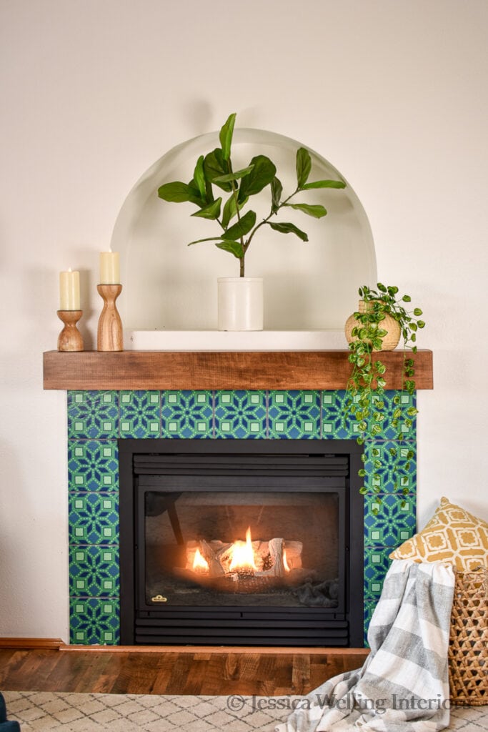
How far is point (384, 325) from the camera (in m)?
2.668
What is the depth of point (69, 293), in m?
2.752
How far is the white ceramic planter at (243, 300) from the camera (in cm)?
279.7
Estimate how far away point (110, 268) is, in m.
2.746
